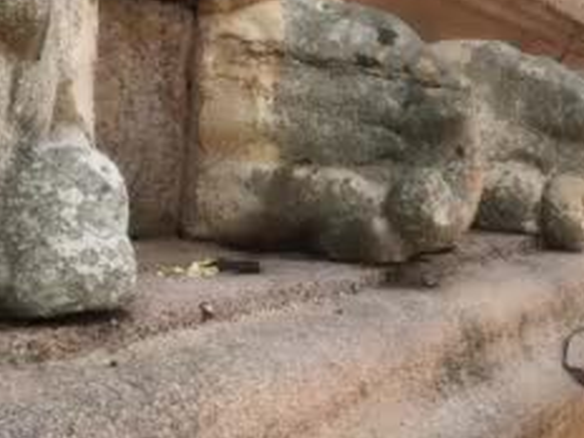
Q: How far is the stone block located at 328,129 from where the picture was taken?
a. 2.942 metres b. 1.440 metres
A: b. 1.440 metres
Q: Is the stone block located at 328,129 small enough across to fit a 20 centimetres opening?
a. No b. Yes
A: a. No
